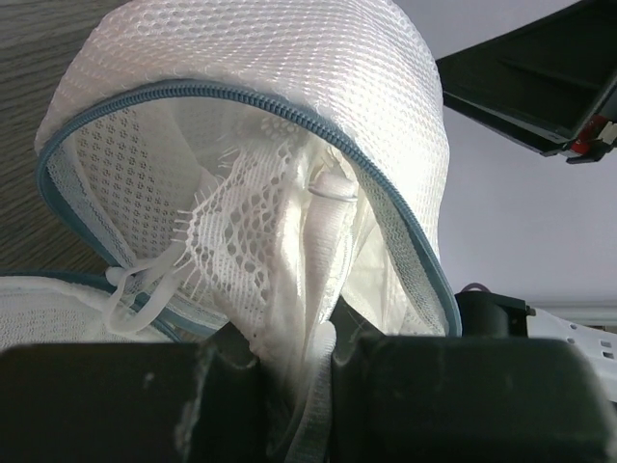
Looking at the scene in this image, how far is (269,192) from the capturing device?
0.315 ft

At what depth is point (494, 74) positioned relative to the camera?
195 millimetres

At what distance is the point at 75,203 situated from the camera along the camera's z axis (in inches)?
5.41

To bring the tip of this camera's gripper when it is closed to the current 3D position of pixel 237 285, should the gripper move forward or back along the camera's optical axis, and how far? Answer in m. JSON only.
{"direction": "back", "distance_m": 0.057}

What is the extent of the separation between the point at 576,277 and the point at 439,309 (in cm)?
66.8

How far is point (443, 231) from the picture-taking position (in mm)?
694

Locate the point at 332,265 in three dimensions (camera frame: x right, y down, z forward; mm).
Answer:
(5, 8, 90)

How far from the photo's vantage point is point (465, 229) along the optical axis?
67.7 centimetres

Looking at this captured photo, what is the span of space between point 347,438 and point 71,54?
0.204m

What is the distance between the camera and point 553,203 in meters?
0.598

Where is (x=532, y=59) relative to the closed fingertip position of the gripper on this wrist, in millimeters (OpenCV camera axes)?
(114, -105, 37)

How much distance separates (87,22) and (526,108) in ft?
0.730

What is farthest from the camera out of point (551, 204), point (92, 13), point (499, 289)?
point (499, 289)

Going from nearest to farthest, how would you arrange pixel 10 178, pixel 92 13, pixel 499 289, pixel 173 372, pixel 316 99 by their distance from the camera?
pixel 173 372 < pixel 316 99 < pixel 10 178 < pixel 92 13 < pixel 499 289

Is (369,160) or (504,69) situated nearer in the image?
(369,160)

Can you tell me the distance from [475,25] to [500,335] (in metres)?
0.397

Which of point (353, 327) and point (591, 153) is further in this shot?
point (591, 153)

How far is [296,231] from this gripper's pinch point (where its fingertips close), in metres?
0.060

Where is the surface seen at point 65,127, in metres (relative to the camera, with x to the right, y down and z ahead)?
(-0.069, -0.030, 0.106)

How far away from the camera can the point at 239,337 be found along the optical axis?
3.25 inches

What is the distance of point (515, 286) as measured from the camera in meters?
0.722

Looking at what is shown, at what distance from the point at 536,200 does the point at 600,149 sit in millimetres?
477

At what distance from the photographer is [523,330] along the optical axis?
0.348 meters

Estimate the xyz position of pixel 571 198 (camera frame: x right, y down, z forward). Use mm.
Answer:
(408, -55, 584)

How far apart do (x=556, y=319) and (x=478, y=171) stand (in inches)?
12.30

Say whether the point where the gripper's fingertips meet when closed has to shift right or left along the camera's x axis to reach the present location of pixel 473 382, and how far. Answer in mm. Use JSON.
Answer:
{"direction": "right", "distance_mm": 17}

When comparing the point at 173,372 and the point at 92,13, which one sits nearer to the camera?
the point at 173,372
